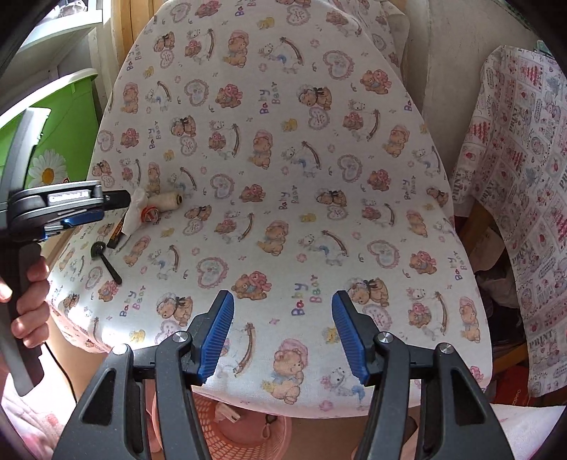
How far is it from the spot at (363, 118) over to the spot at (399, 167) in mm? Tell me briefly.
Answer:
I'd say 83 mm.
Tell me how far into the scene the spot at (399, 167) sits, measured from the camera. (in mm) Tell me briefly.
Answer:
Around 250 mm.
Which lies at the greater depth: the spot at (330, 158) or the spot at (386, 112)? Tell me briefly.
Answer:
Probably the spot at (330, 158).
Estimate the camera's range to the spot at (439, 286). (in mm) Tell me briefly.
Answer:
Maybe 166 mm.
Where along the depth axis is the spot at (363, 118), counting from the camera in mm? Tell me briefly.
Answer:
It's about 216 mm away.
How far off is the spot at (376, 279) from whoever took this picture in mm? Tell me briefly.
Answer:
It's roughly 180 mm from the lens.
